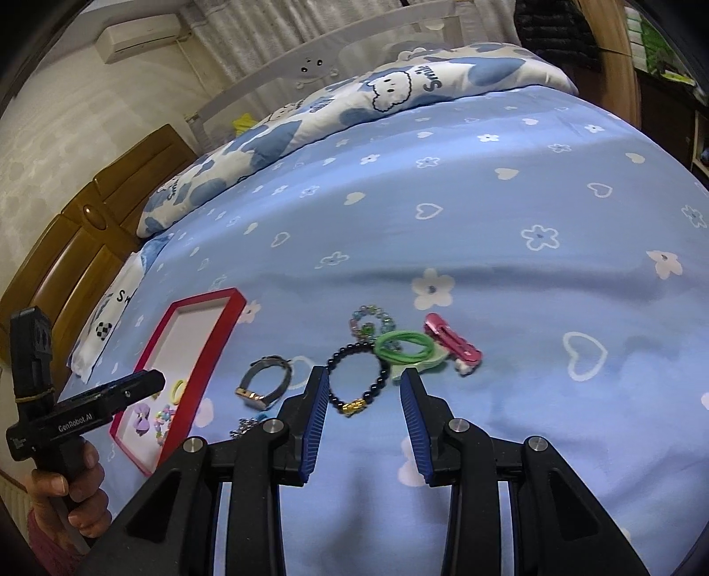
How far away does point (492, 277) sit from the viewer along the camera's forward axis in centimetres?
23.0

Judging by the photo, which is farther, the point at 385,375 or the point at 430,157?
the point at 430,157

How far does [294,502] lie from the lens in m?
0.166

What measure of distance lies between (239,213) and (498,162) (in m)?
0.623

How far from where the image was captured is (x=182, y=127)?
1.397 m

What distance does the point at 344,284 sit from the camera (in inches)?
12.20

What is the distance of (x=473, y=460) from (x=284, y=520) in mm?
180

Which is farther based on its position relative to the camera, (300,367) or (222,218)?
(222,218)

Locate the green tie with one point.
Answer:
(403, 344)

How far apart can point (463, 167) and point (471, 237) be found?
18.0 centimetres

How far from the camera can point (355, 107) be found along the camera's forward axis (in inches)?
29.43

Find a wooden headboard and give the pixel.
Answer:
(89, 248)

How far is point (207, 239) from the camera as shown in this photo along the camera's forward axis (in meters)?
0.658

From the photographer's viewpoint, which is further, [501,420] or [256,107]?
[256,107]

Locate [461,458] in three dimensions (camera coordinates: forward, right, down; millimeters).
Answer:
(66, 30, 45)

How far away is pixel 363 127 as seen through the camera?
737 mm

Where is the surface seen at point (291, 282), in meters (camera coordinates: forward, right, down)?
(0.355, -0.090, -0.027)

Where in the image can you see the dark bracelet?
(355,406)

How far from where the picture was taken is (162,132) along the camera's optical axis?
1.221 meters

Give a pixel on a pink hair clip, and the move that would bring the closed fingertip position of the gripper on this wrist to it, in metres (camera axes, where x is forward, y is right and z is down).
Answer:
(452, 341), offset (0.076, 0.072, -0.006)

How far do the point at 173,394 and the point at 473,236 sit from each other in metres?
0.446
